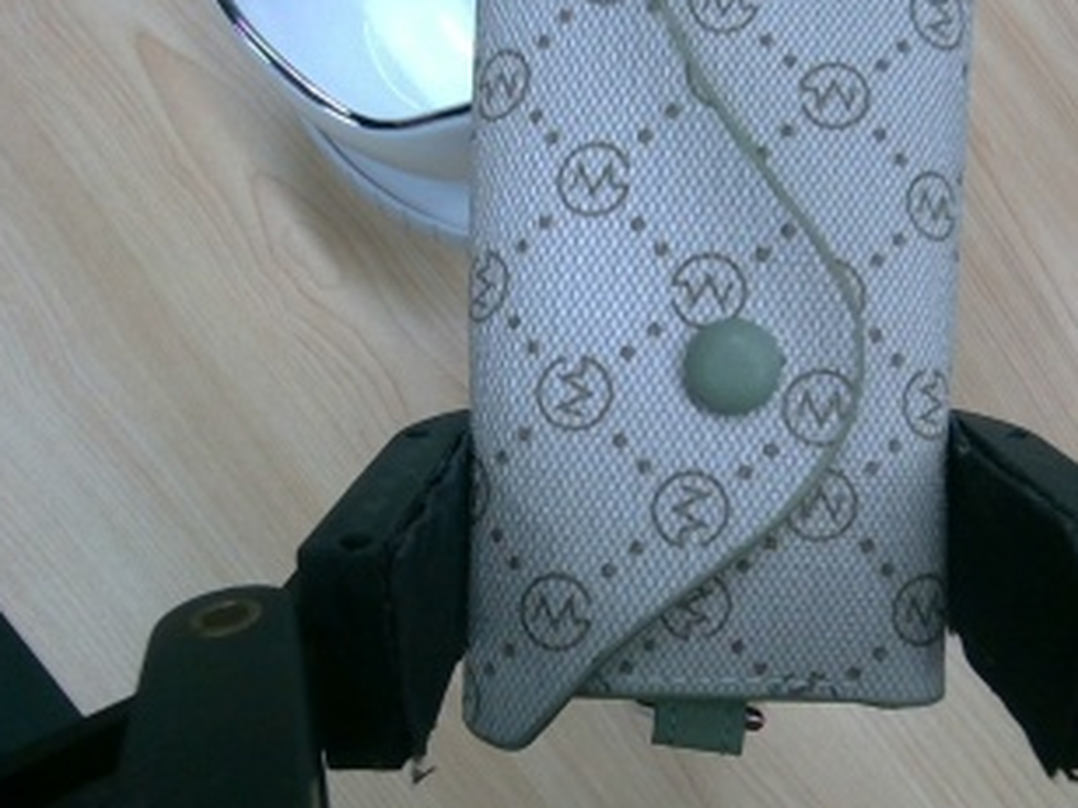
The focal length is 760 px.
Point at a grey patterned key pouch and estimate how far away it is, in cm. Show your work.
Pixel: (719, 131)
Endpoints: (474, 367), (946, 373)
Size in pixels = sqrt((946 - 474)^2 + (373 - 367)^2) = 472 px
Real size: about 5.4 cm
Distance = focal length * real size / size in pixels = 760 * 5.4 / 472 = 8.7 cm
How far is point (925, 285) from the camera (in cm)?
8.5
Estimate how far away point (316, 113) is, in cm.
18.9
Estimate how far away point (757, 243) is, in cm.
8.4
